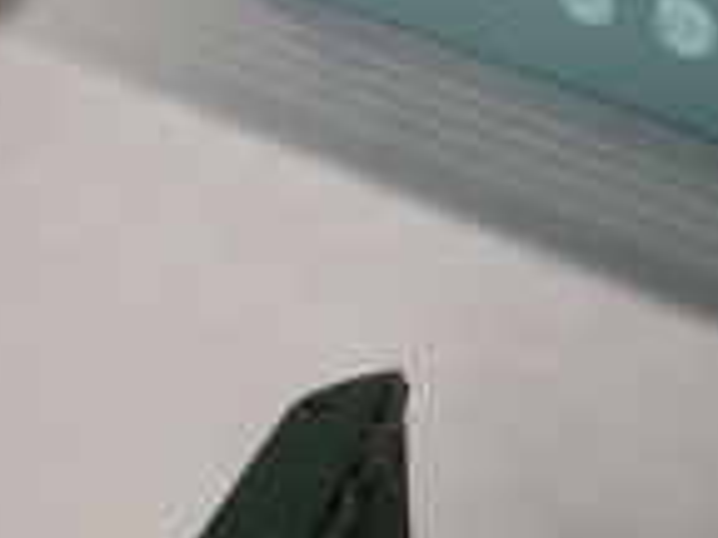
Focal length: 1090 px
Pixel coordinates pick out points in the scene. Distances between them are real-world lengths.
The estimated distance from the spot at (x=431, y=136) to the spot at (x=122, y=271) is 49 mm.
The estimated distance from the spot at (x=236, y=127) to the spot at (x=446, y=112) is 33 mm.
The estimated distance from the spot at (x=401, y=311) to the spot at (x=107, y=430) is 41 mm.
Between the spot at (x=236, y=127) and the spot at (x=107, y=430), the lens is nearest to the spot at (x=107, y=430).
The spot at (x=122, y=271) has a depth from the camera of 165 mm.
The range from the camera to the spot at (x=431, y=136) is 167 mm.
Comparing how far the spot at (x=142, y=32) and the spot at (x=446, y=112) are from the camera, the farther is the spot at (x=142, y=32).
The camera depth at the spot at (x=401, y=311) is 148 mm.
